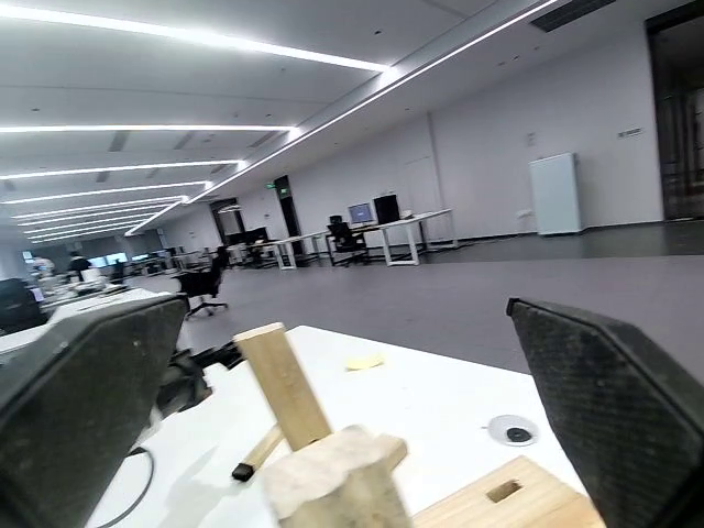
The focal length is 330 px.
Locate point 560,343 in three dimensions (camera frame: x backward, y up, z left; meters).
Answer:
(-0.079, -0.014, -0.050)

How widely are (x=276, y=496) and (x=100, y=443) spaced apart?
0.182m

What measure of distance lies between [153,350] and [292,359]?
0.271 metres

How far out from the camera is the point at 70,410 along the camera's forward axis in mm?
65

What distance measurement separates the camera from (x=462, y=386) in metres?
0.536

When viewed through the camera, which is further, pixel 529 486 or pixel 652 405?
pixel 529 486

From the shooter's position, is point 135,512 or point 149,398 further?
point 135,512

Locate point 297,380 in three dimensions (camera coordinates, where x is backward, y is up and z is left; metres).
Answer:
(-0.354, -0.103, 0.056)

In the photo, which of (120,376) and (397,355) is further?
(397,355)

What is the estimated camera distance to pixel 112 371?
0.074 m

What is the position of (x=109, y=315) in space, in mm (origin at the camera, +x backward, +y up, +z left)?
(-75, -7, 54)

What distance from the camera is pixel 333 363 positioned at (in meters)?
0.711

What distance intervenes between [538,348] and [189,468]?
1.814ft

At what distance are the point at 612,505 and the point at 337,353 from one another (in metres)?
0.702

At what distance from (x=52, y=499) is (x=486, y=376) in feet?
1.869

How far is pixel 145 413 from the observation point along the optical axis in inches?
3.38

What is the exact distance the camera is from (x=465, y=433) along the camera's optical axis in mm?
430

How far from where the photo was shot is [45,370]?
0.200 feet

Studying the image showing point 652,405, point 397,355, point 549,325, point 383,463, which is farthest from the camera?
point 397,355

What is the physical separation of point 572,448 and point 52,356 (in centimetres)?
11.3

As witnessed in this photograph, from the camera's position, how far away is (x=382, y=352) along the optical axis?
716mm

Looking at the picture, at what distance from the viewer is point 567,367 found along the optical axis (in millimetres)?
78

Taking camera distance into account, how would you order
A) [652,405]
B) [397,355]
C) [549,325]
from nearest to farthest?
[652,405], [549,325], [397,355]
